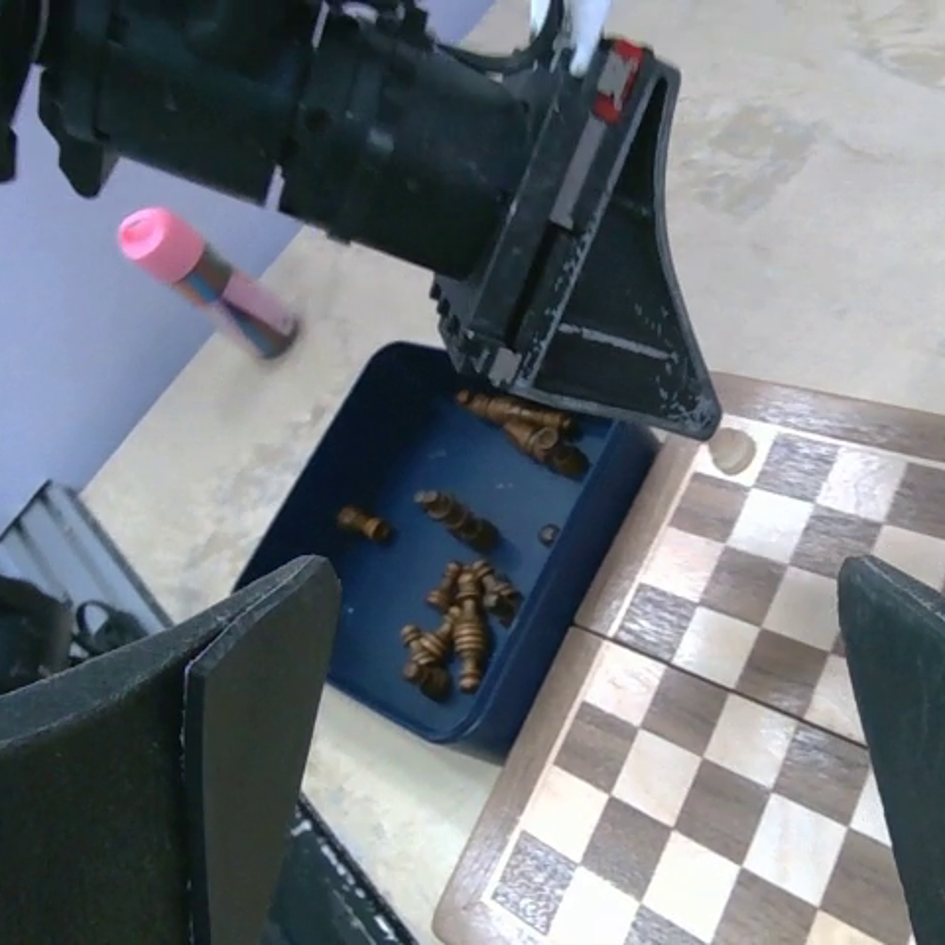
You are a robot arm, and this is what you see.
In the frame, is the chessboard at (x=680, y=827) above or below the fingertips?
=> below
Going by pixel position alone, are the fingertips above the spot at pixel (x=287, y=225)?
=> no
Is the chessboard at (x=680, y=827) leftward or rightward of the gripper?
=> right
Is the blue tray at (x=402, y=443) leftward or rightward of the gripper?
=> left
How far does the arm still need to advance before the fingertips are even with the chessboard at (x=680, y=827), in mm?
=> about 22 millimetres
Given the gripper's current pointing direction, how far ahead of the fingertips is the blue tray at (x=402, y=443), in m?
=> about 0.268 metres
